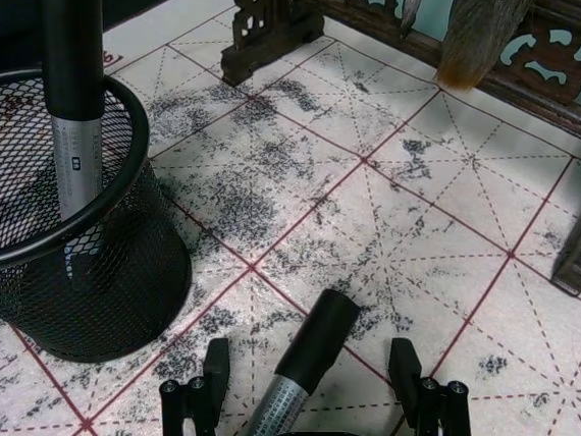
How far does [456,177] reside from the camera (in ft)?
0.806

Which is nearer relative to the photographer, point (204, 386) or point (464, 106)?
point (204, 386)

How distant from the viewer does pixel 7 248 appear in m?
0.104

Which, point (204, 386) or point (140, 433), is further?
point (140, 433)

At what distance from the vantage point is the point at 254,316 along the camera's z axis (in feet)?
0.634

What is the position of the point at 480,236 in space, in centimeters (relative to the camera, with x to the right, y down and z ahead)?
(10.5, 1.0, 22.1)

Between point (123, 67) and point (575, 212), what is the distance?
0.323 meters

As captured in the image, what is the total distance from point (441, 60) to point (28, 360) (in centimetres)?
24.2

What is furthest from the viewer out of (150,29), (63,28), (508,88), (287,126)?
(150,29)

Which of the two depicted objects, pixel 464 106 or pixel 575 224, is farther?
pixel 464 106

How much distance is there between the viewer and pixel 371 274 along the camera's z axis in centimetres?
20.7

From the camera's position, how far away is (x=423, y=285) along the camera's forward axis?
203mm

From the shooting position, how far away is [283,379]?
0.536 feet

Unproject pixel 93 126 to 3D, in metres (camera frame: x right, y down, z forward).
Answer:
(-0.069, -0.032, 0.140)

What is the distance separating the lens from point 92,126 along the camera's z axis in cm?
14.0

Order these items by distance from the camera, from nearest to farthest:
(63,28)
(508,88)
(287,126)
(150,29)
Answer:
(63,28), (508,88), (287,126), (150,29)

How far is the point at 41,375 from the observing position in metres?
0.176

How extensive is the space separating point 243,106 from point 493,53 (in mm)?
160

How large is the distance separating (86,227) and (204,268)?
3.97 inches

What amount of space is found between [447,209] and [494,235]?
2.9 cm

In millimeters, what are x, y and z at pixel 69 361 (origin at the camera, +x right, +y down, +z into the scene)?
(-98, 64, 176)

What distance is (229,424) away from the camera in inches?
6.54

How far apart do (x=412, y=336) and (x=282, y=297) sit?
0.064m
